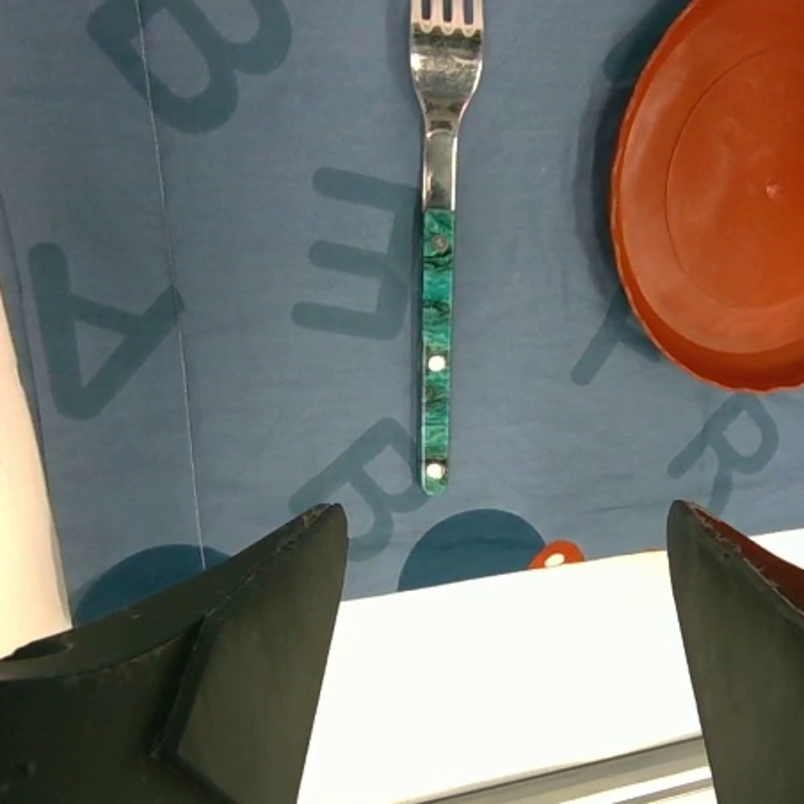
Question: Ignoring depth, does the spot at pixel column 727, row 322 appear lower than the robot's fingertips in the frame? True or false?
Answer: False.

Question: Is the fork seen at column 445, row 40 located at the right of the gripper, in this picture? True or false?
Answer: False.

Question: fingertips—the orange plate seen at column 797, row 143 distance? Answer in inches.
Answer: 9.3 inches.

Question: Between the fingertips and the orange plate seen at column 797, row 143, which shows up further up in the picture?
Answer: The orange plate seen at column 797, row 143.

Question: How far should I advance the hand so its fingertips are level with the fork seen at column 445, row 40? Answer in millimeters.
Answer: 173 millimeters.

